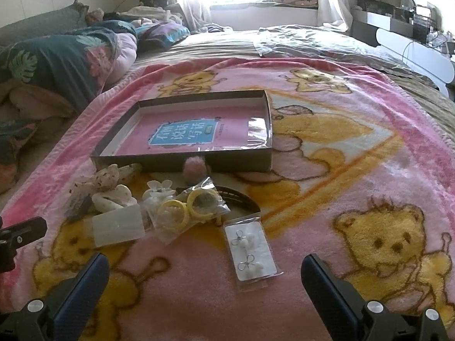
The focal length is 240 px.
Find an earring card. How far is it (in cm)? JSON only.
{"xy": [250, 251], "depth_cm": 22.8}
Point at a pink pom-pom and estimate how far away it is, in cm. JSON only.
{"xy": [195, 167], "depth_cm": 31.5}
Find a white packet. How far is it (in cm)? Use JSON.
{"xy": [118, 228], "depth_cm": 26.7}
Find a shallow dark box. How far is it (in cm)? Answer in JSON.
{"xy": [238, 162], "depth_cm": 33.2}
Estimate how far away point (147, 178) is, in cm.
36.4
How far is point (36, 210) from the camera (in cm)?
36.2
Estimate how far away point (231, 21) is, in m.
2.31
